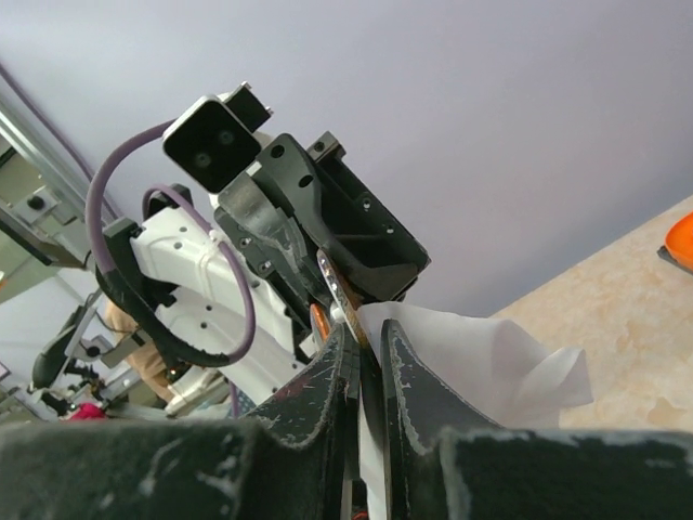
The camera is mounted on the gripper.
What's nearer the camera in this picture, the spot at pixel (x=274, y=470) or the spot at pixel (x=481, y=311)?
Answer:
The spot at pixel (x=274, y=470)
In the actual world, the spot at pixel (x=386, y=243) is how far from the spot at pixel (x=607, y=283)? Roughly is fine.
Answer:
About 490 millimeters
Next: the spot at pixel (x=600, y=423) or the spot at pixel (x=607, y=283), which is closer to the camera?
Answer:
The spot at pixel (x=600, y=423)
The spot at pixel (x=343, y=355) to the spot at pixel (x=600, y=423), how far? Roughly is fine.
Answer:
About 427 millimeters
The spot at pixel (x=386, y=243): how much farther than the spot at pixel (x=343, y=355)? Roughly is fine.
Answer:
About 118 millimeters
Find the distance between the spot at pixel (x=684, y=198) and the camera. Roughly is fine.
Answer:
About 677 millimeters
